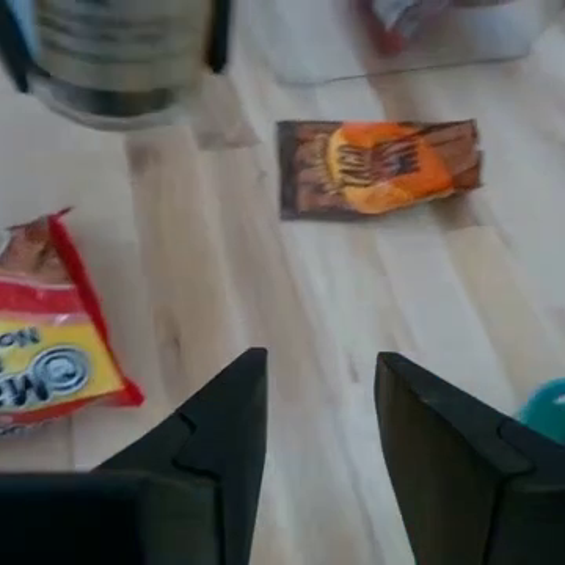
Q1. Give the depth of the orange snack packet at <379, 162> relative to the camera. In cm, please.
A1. approximately 32.0 centimeters

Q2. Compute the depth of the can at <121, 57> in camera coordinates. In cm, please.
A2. approximately 14.3 centimeters

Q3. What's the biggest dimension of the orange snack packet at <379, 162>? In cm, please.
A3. approximately 11.8 centimeters

